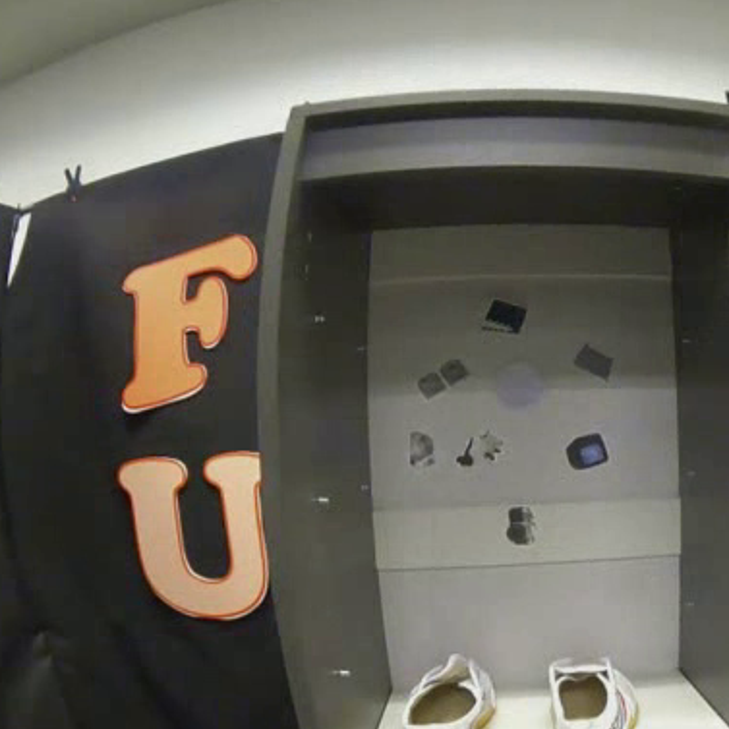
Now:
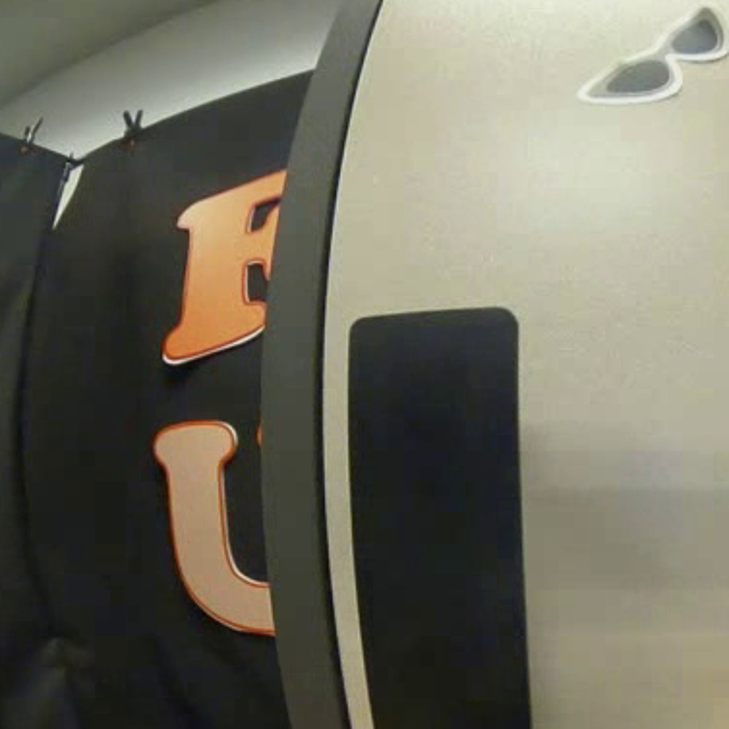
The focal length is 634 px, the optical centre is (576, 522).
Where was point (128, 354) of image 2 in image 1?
[89, 398]
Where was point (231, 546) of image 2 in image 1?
[185, 553]
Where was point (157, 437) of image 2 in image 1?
[120, 469]
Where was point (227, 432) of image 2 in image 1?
[178, 466]
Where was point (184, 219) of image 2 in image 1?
[128, 284]
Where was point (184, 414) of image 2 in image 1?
[141, 451]
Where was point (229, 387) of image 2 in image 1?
[178, 432]
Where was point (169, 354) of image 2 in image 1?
[126, 404]
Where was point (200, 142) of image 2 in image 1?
[137, 201]
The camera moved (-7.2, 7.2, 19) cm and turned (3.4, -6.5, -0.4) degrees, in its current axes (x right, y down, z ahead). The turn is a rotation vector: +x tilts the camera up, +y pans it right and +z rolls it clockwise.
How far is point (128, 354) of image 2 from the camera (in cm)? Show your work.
Same point in image 1: (89, 398)
Lens distortion: too large to triangulate
Depth: about 69.1 cm
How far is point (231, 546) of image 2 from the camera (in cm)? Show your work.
Same point in image 1: (185, 553)
Lens distortion: too large to triangulate
Depth: about 71.5 cm
